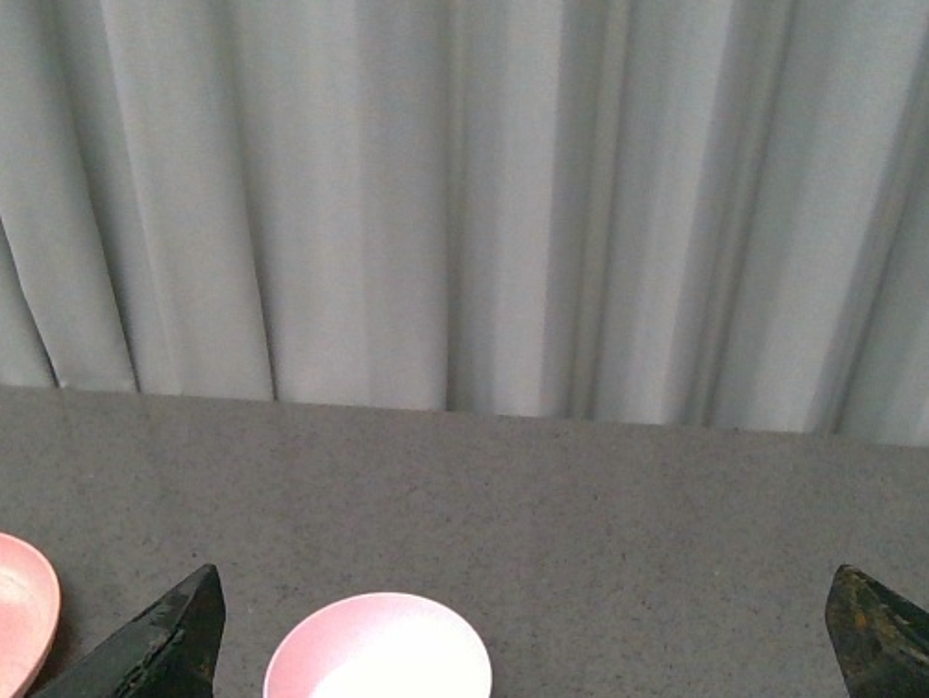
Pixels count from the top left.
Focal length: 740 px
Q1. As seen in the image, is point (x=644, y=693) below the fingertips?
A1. Yep.

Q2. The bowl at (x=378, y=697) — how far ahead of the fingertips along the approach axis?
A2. 22.1 cm.

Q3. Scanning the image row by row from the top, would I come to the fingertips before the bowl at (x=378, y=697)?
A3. Yep.

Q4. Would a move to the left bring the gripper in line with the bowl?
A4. Yep.

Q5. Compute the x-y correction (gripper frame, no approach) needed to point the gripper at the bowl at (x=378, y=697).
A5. Left by 5.2 cm and down by 29.4 cm.

